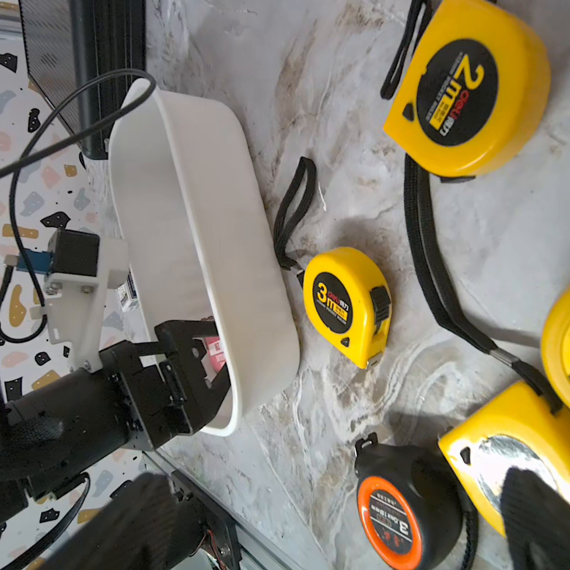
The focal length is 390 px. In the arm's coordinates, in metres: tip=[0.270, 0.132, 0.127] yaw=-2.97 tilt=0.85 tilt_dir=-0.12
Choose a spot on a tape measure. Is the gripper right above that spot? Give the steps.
Tape measure: at (348, 304)
Going straight down, the gripper lands at: (537, 348)
Gap right in the picture: about -0.087 m
Gap up in the picture: about 0.001 m
Picture right, in the arm's axes = (cos(yaw), sin(yaw)) = (cos(-2.97), sin(-2.97)) = (-0.985, -0.171)
Picture up, in the arm's axes = (-sin(yaw), cos(yaw)) = (0.171, -0.985)
Move = gap right * picture right + gap up * picture up = -0.087 * (-0.985, -0.171) + 0.001 * (0.171, -0.985) = (0.086, 0.014) m
Target = tip + move = (0.270, 0.132) + (0.086, 0.014) = (0.356, 0.146) m
Distance to move = sqrt(0.086^2 + 0.014^2) = 0.087 m
Lined up (within 0.02 m)? 0.087 >= 0.02, so no
